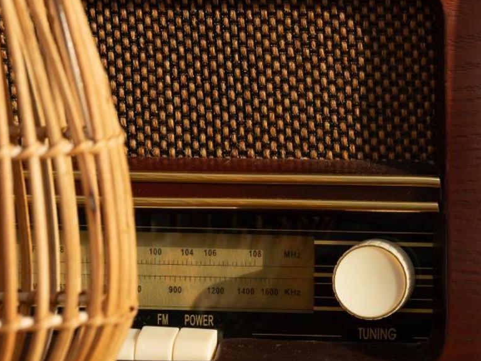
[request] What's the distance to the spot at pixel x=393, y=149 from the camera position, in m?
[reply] 0.895 m from the camera.
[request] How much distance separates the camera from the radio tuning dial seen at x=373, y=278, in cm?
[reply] Roughly 88.6 cm from the viewpoint.
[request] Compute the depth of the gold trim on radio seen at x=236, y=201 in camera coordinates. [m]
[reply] Maybe 0.891 m.
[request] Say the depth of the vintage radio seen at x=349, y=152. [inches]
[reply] Roughly 35.2 in.
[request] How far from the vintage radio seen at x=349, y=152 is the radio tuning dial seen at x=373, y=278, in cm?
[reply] Estimated: 5.1 cm.
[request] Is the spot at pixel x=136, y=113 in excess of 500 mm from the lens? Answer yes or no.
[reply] Yes.
